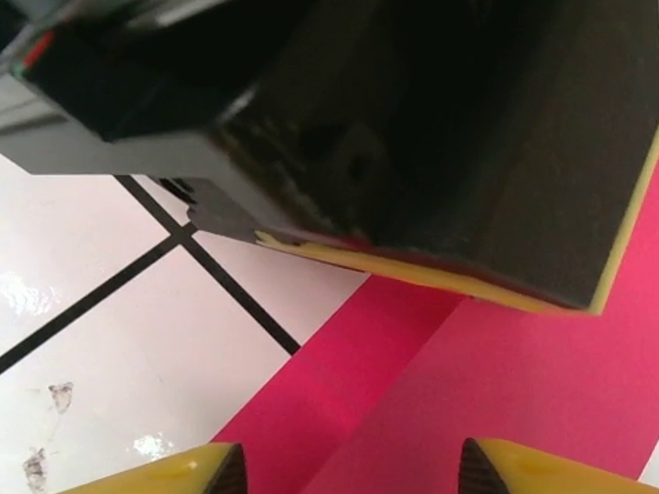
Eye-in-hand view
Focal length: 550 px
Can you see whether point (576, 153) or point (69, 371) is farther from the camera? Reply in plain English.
Depth comparison of point (576, 153) and point (69, 371): the farther is point (69, 371).

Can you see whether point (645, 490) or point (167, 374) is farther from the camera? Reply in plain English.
Depth comparison of point (645, 490) and point (167, 374): the farther is point (167, 374).

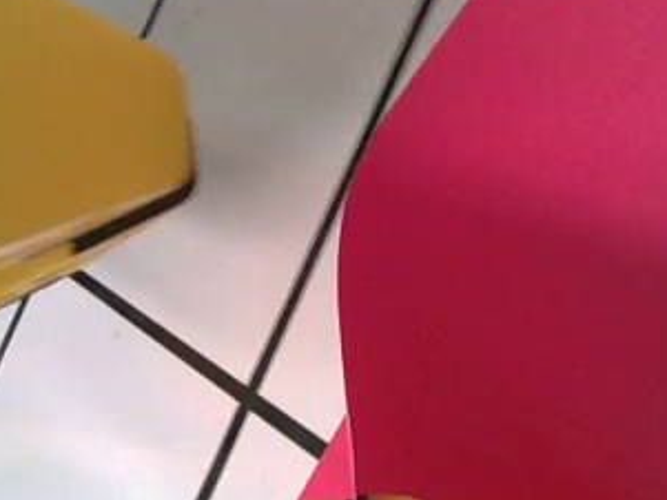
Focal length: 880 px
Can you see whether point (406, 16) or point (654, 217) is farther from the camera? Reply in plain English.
Depth comparison of point (406, 16) and point (654, 217): the farther is point (406, 16).

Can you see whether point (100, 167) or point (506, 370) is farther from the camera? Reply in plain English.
Depth comparison of point (100, 167) and point (506, 370): the farther is point (506, 370).

